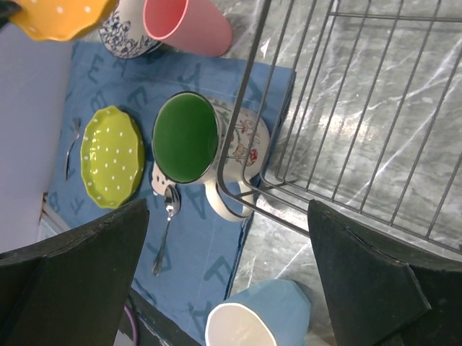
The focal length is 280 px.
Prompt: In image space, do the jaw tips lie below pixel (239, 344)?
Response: No.

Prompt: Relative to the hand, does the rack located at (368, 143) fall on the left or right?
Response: It's right for the rack located at (368, 143).

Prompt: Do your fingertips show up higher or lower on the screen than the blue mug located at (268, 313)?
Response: In the photo, the fingertips appear higher than the blue mug located at (268, 313).

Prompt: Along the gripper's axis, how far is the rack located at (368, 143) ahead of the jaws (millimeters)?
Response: The rack located at (368, 143) is 138 mm ahead.

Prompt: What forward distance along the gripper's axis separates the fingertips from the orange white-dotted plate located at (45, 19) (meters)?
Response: Roughly 0.31 m ahead of the tips.

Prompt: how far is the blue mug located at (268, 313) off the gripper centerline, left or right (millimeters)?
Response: About 36 mm to the right, I think.

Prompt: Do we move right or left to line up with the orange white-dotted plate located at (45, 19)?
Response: Easy: left.

